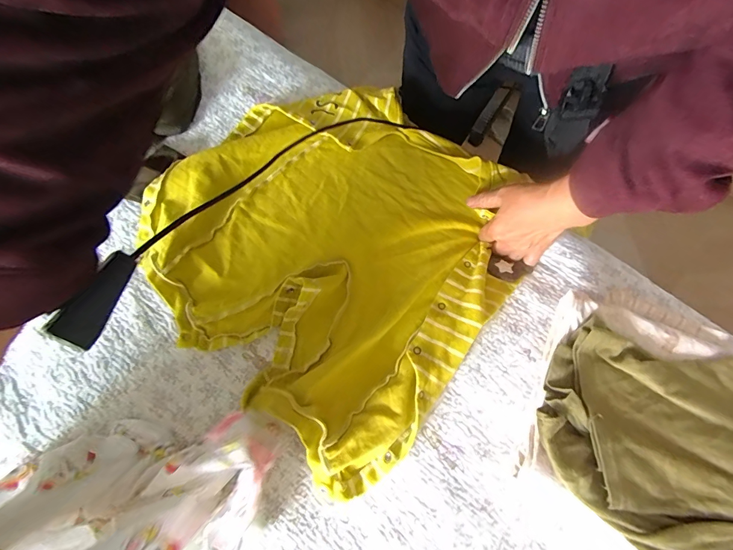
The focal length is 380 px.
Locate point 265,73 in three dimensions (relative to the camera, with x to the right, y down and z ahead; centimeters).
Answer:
(-16.6, -33.2, 62.4)

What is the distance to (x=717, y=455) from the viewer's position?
371 millimetres

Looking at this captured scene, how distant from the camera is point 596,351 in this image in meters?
0.398

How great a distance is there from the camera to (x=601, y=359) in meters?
0.397

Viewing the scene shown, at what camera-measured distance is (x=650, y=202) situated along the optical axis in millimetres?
344

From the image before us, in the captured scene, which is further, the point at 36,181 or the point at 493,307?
the point at 493,307

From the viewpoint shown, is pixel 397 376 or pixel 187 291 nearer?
pixel 397 376

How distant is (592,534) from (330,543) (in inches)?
10.76

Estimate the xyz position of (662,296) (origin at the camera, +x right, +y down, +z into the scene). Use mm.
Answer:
(379, 27, 486)

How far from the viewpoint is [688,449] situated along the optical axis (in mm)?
375

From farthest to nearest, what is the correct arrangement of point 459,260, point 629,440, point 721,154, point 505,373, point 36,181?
1. point 459,260
2. point 505,373
3. point 629,440
4. point 721,154
5. point 36,181

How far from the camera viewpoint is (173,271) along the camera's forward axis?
0.476m

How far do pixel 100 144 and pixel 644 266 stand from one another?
143.5 cm

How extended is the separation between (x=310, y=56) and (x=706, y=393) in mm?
1428

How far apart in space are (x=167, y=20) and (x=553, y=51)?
226 millimetres

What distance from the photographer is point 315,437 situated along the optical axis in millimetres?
373

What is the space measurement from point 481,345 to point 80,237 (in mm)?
401

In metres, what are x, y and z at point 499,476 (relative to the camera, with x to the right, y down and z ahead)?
(0.144, 0.219, 0.412)

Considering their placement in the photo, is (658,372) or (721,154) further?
(658,372)

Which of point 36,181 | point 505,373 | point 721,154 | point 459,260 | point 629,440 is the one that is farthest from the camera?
point 459,260

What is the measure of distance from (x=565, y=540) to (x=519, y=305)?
0.820 ft

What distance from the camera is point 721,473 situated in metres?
0.364

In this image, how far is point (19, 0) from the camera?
0.169 meters
